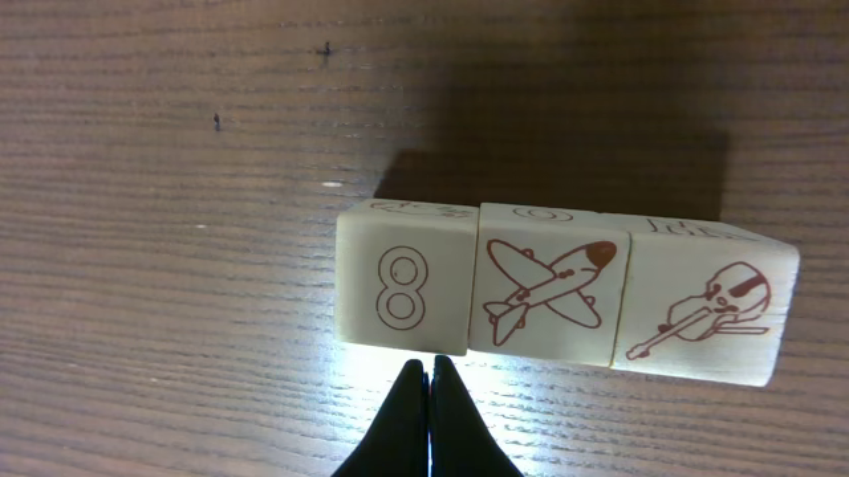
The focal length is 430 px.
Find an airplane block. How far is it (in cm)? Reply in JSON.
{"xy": [552, 251], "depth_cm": 8.7}
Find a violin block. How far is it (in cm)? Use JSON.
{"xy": [711, 272], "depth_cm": 8.3}
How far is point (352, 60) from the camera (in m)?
0.12
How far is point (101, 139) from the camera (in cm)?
13.1
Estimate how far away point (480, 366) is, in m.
0.13
